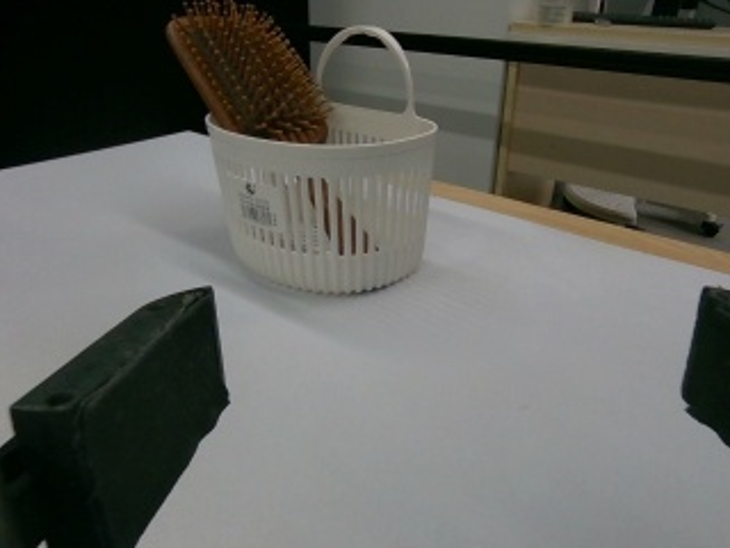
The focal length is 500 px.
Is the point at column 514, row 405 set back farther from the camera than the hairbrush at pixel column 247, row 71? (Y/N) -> N
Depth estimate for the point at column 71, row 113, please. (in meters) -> Roughly 0.979 meters.
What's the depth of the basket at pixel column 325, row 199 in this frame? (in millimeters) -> That's 296 millimeters.
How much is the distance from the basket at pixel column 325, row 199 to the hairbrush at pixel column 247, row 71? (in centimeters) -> 12.5 centimeters
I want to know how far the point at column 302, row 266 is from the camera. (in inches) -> That's 12.7 inches.
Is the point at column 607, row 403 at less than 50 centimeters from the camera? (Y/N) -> Y
